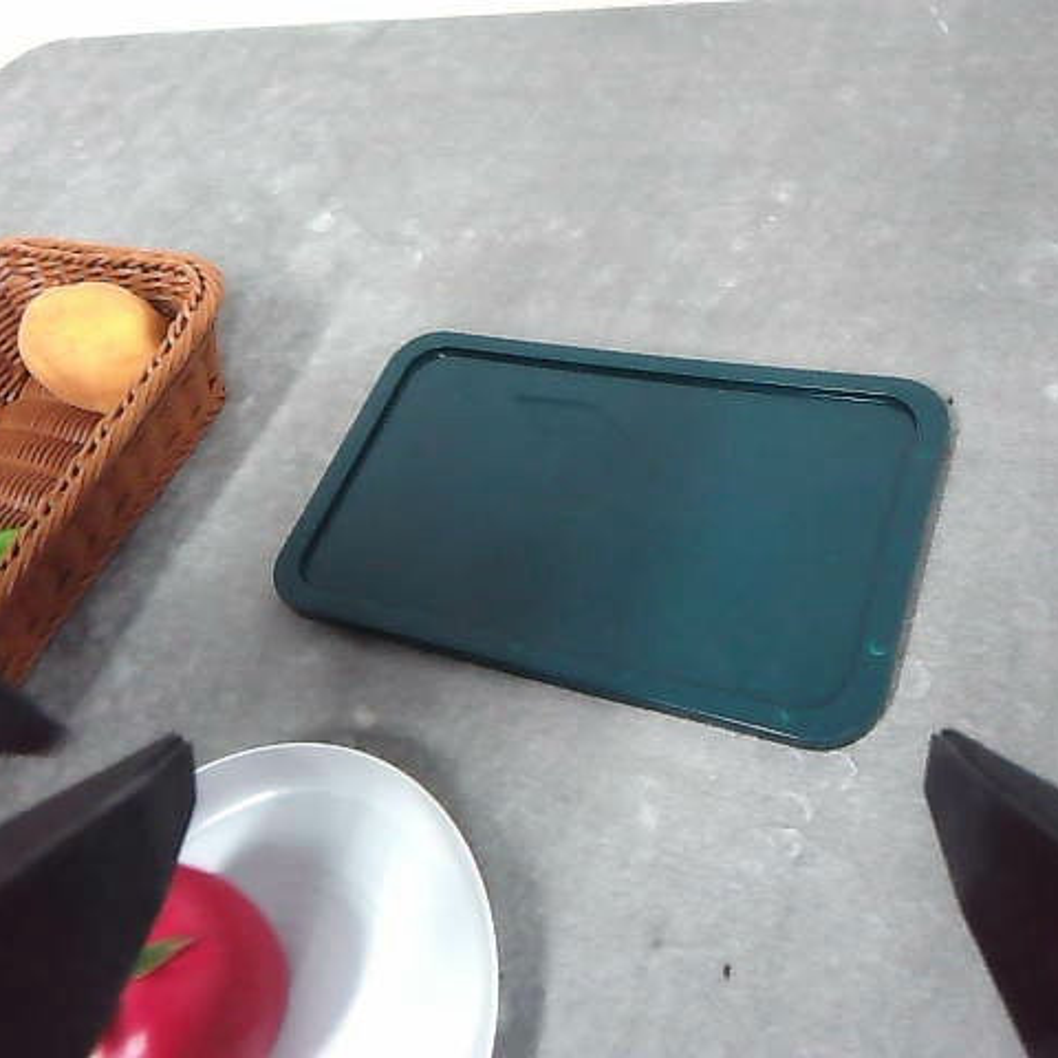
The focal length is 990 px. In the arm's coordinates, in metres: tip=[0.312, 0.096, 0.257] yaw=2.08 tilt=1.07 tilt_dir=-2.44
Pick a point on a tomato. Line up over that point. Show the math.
Tomato: at (203, 992)
Going straight down, the gripper lands: below the image
Offset right in the image ≈ -0.167 m
Offset up in the image ≈ 0.022 m
Image right, in the arm's axes = (cos(yaw), sin(yaw)) = (cos(2.08), sin(2.08)) = (-0.487, 0.873)
Image up, in the arm's axes = (-sin(yaw), cos(yaw)) = (-0.873, -0.487)
Move = offset right * image right + offset up * image up = -0.167 * (-0.487, 0.873) + 0.022 * (-0.873, -0.487) = (0.062, -0.157) m
Goal = tip + move = (0.312, 0.096) + (0.062, -0.157) = (0.374, -0.061) m
Length of the move = sqrt(0.062^2 + (-0.157)^2) = 0.169 m
Already lined up (within 0.02 m)? 0.169 >= 0.02, so no
